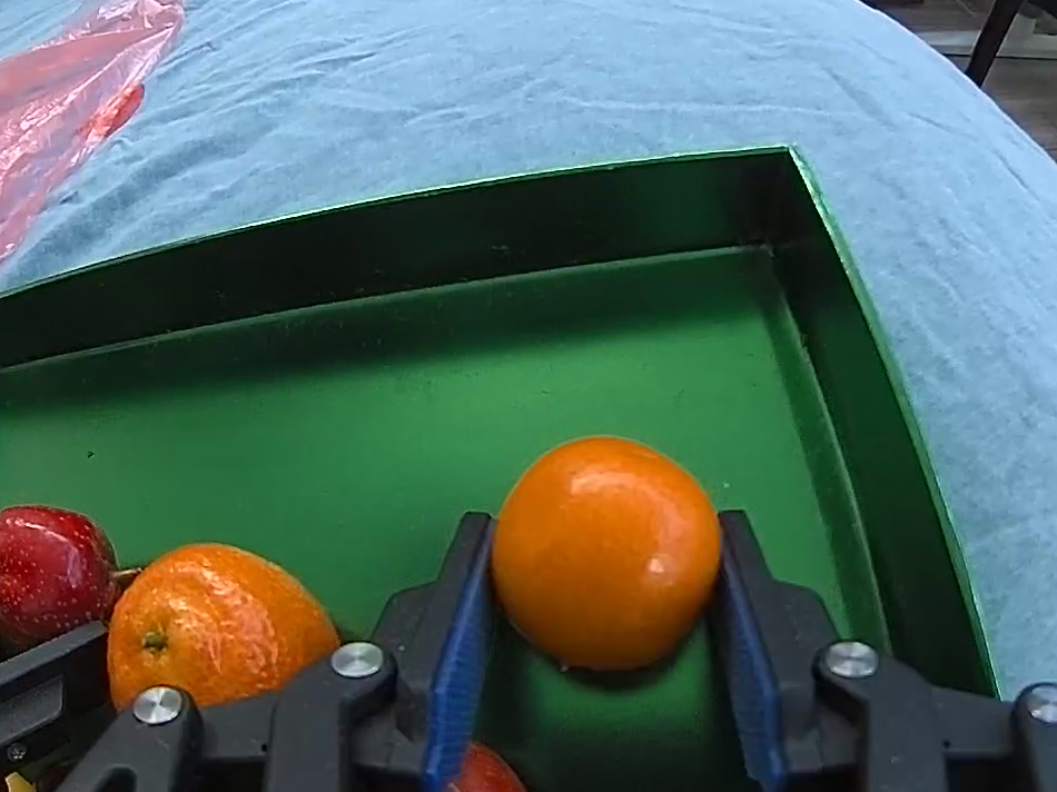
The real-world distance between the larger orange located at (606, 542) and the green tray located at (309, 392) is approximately 4 in.
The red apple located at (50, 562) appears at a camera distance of 4 in.
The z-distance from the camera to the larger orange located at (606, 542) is 4 in.
